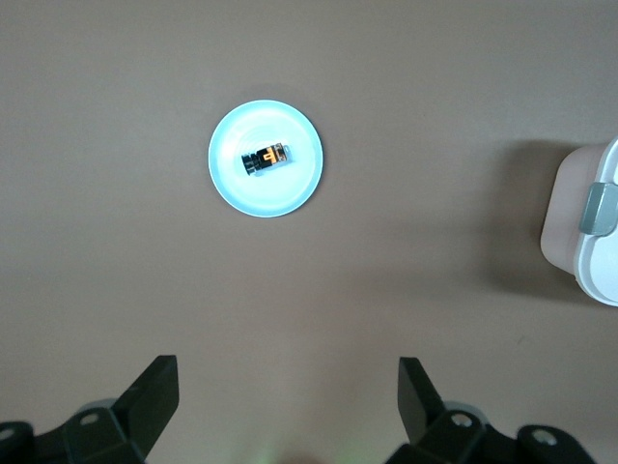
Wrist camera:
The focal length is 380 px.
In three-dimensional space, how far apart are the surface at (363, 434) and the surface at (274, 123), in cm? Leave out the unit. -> 57.6
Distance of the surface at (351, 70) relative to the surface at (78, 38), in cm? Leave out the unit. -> 44.3
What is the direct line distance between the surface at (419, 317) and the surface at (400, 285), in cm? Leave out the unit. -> 6.7
